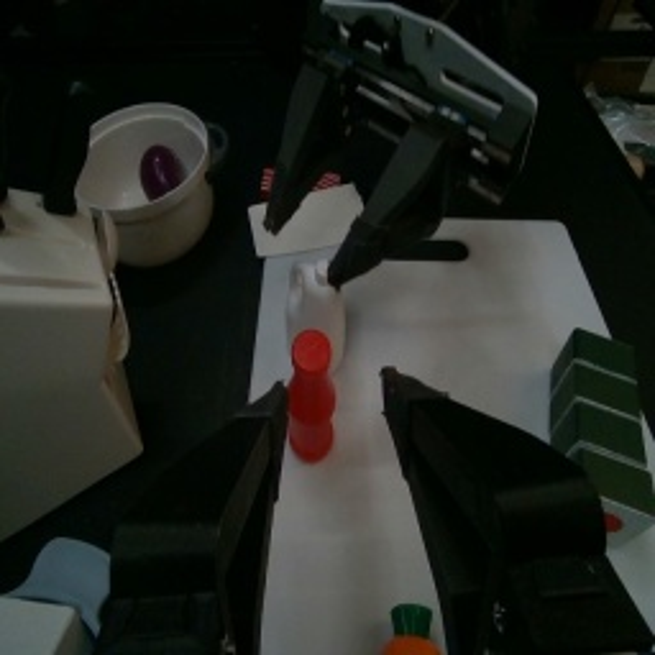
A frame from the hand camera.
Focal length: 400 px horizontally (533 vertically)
Operator: Locate the red bottle with one point. Format: JSON
Robot: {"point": [313, 400]}
Operator: I need to know which of point x=98, y=372 and point x=52, y=290 is farther from the camera. Format: JSON
Robot: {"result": "point x=98, y=372"}
Operator: Find the white bowl and give the pixel. Format: JSON
Robot: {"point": [142, 180]}
Operator: how far point x=108, y=346 from point x=377, y=356
In inches, please. Round it. Format: JSON
Robot: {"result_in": 7}
